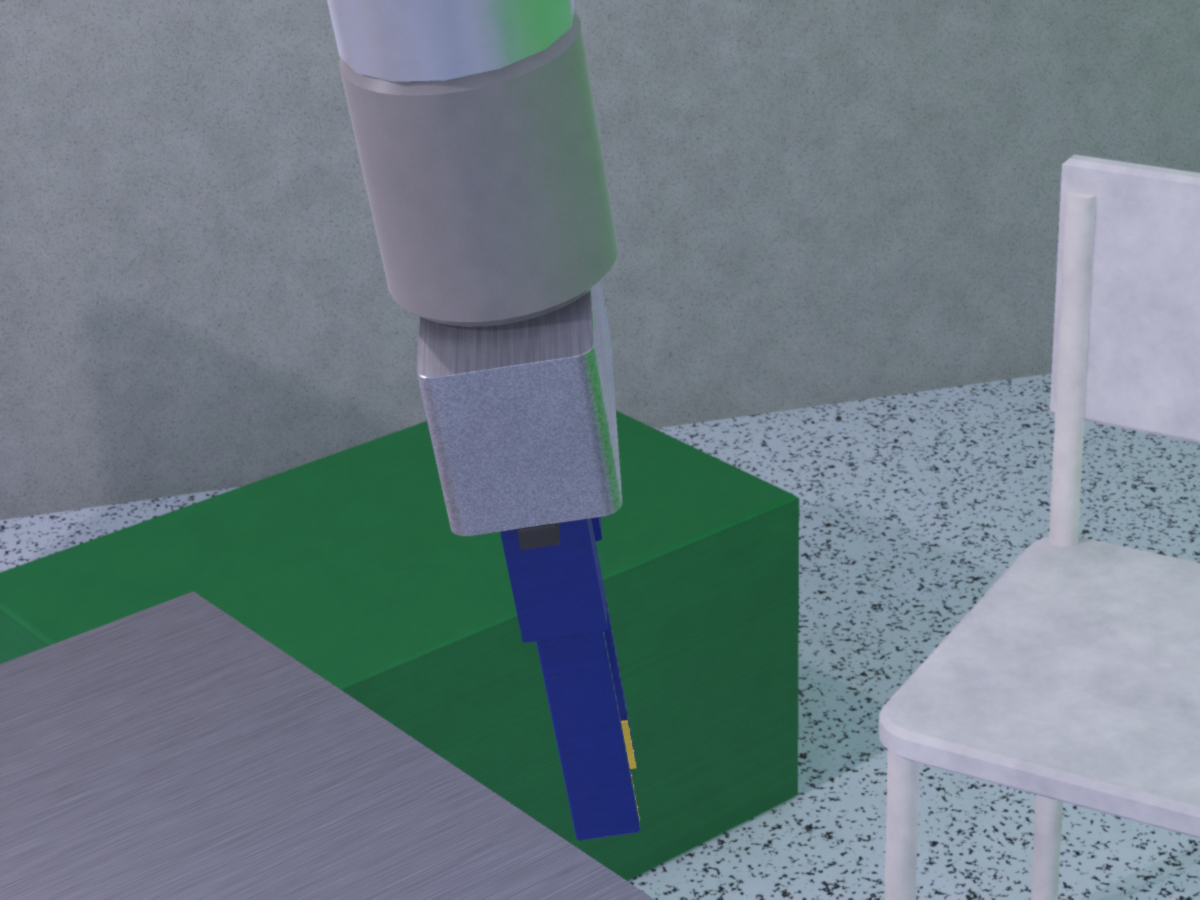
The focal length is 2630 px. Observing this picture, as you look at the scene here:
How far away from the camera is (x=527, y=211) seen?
61.5cm

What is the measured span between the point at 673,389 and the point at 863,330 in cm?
30.3

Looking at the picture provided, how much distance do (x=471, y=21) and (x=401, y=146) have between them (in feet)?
0.119

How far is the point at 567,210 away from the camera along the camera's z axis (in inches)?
24.48

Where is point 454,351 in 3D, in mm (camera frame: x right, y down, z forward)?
(-35, -23, 624)

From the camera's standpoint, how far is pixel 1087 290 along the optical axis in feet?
8.038

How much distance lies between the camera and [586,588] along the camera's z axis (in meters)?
0.669

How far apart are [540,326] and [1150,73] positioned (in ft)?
11.200

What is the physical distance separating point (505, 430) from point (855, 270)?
3.315 m

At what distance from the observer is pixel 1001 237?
3945 millimetres

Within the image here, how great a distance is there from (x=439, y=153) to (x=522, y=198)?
0.074 ft

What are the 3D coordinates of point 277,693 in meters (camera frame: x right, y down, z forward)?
(-0.172, 0.130, 1.399)

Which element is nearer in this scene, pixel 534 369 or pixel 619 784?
pixel 534 369

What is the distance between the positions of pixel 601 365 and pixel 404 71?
8.9cm

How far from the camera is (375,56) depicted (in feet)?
1.969

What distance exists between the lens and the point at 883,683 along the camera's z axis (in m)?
3.236

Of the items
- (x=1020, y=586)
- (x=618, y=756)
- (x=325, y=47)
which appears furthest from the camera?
(x=325, y=47)

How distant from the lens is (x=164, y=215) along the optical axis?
11.778 ft

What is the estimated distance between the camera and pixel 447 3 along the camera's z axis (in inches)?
23.12

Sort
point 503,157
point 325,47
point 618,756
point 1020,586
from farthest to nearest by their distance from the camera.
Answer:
point 325,47
point 1020,586
point 618,756
point 503,157

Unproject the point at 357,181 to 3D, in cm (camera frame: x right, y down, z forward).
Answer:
(-33.6, -37.2, 364.2)
